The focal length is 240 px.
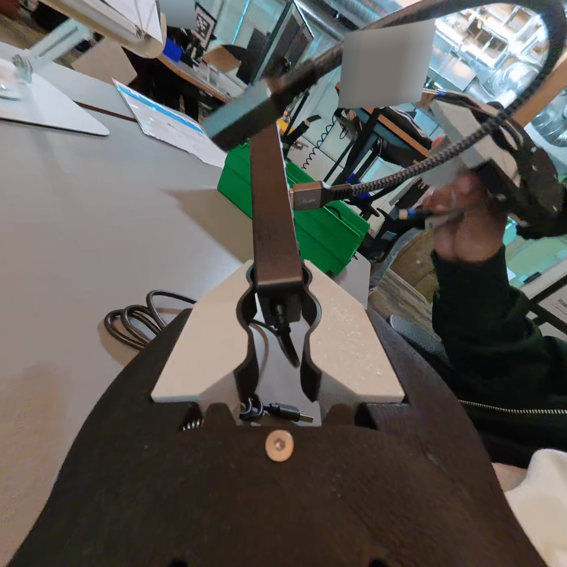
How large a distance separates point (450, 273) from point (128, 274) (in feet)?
1.158

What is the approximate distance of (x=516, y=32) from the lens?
3031 mm

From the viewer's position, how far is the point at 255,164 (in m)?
0.141

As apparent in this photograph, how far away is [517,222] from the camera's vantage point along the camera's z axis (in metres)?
0.239

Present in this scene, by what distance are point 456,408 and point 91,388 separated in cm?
17.4

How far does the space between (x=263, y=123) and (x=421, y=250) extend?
15.479 ft

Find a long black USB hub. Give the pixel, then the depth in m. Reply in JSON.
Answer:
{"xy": [270, 199], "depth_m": 0.127}

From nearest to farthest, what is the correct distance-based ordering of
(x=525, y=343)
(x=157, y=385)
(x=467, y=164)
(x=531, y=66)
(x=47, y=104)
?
(x=157, y=385)
(x=467, y=164)
(x=525, y=343)
(x=47, y=104)
(x=531, y=66)

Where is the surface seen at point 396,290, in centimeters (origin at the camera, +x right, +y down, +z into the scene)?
(171.8, 10.1, 362.8)

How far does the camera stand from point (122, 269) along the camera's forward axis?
20.6cm

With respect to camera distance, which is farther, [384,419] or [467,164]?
[467,164]

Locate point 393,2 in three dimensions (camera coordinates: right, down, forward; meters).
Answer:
(1.576, -4.025, 3.407)

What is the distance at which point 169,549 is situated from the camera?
0.038 m

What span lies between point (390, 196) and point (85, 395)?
4.434 meters

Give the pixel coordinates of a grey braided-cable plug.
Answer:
[306,199]

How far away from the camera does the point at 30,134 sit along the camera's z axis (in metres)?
0.265

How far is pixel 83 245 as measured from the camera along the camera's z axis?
20.1 cm

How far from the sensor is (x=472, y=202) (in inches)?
9.31

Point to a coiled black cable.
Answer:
[132, 325]

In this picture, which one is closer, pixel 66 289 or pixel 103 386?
pixel 103 386

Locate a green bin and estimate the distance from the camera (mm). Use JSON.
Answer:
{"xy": [322, 227], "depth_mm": 391}
